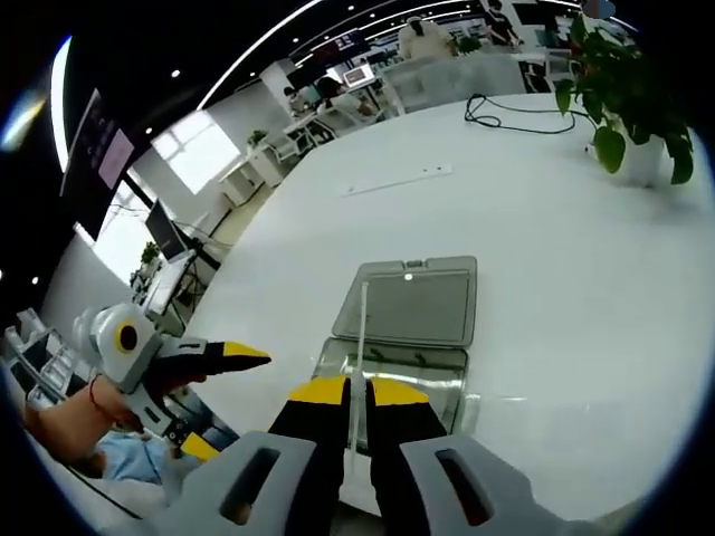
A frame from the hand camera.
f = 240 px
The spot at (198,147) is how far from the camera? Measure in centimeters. 365.2
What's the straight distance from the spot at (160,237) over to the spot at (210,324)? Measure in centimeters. 54.0
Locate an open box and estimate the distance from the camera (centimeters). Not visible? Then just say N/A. (420,303), 26.3 centimeters
